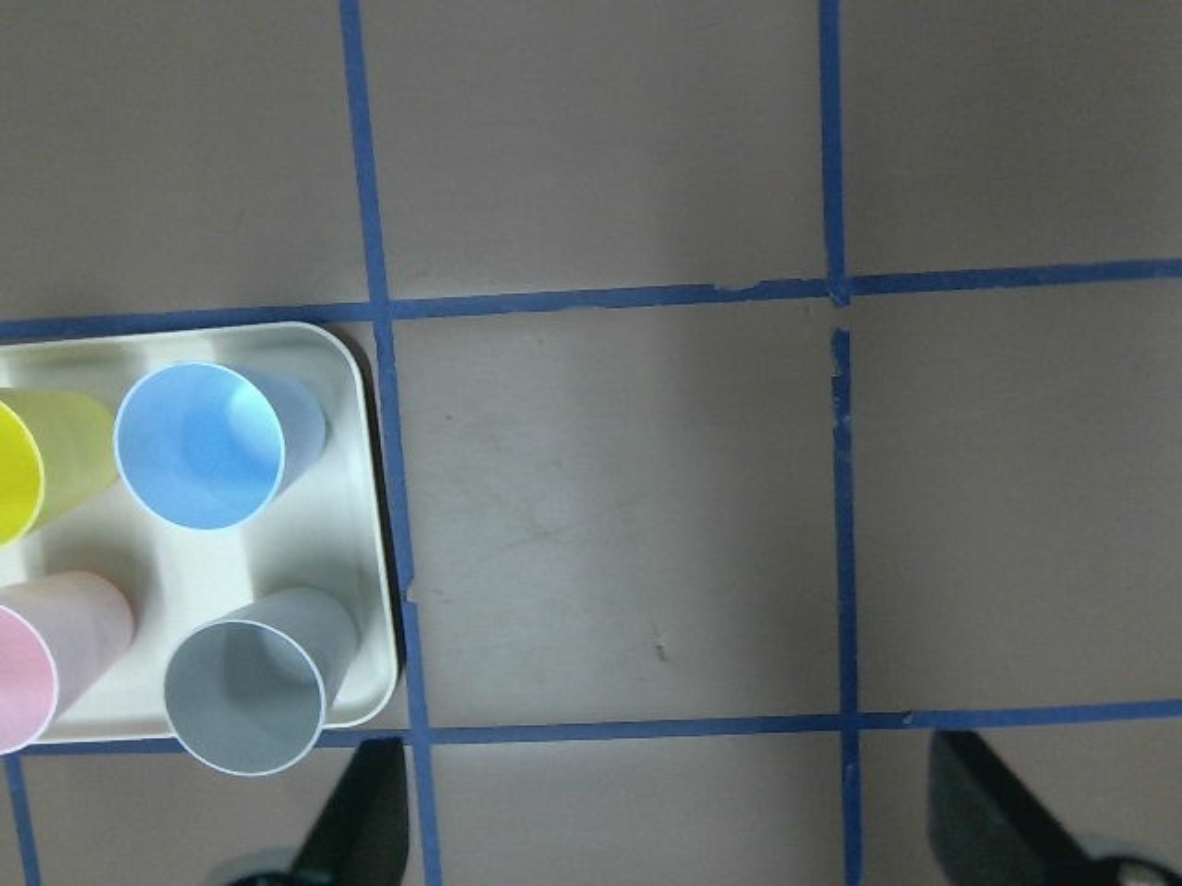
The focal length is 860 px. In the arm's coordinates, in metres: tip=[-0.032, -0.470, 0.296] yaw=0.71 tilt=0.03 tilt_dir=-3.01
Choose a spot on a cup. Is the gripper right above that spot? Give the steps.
Cup: at (215, 438)
Where the gripper would land: (638, 497)
Offset right in the picture ≈ -0.222 m
Offset up in the picture ≈ 0.038 m
Picture right, in the arm's axes = (cos(yaw), sin(yaw)) = (cos(0.71), sin(0.71)) = (0.758, 0.652)
Picture up, in the arm's axes = (-sin(yaw), cos(yaw)) = (-0.652, 0.758)
Move = offset right × picture right + offset up × picture up = -0.222 × (0.758, 0.652) + 0.038 × (-0.652, 0.758) = (-0.193, -0.116) m
Target = tip + move = (-0.032, -0.470) + (-0.193, -0.116) = (-0.225, -0.586) m
Length of the move = √((-0.193)² + (-0.116)²) = 0.225 m
Lined up (within 0.02 m)? 0.225 ≥ 0.02, so no
